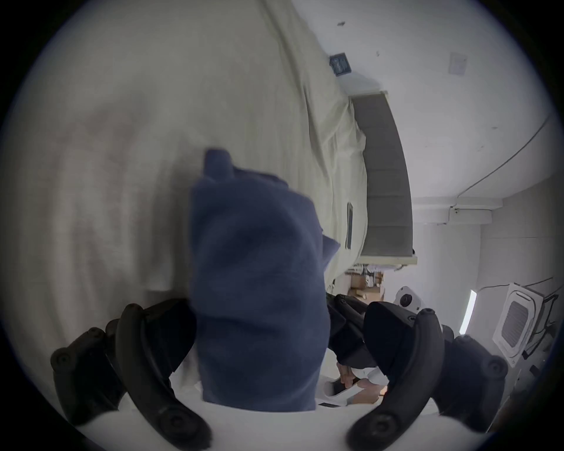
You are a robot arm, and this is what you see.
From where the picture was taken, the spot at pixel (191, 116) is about 0.078 meters away.
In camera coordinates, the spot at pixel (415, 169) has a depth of 2.074 meters.
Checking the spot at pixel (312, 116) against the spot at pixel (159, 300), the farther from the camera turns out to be the spot at pixel (312, 116).
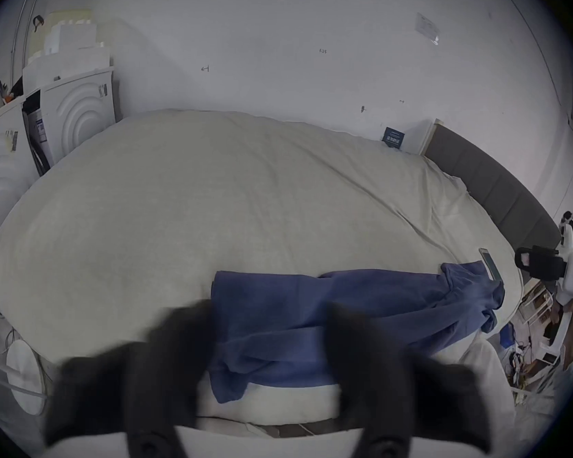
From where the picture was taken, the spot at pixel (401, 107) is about 1.011 meters away.
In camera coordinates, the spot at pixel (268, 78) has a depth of 0.879 meters.
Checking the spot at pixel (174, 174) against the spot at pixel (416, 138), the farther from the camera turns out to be the spot at pixel (416, 138).
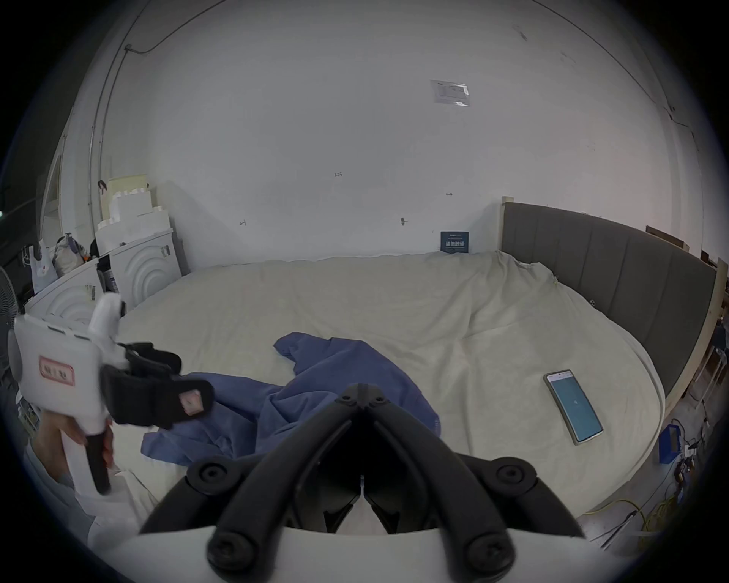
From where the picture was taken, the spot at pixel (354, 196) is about 1.115 meters away.
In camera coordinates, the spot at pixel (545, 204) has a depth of 1.024 meters.
